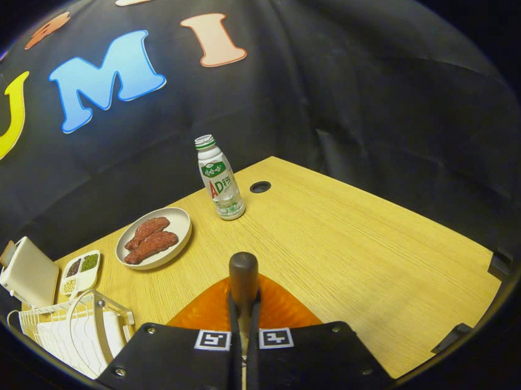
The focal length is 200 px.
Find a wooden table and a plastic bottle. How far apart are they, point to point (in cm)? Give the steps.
Wooden table: at (370, 257), depth ≈ 22.8 cm
Plastic bottle: at (220, 180), depth ≈ 36.2 cm
Gap across the image ≈ 25.2 cm
Depth gap = 36.2 − 22.8 = 13.4 cm
Straight-line distance = √(gap across the image² + depth gap²) = √(25.2² + 13.4²) = 28.5 cm
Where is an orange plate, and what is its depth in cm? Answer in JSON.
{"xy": [278, 309], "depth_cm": 9.3}
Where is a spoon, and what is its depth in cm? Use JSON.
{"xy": [244, 275], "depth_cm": 9.4}
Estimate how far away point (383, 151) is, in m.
0.533
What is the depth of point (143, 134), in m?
0.513
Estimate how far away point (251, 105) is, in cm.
62.1
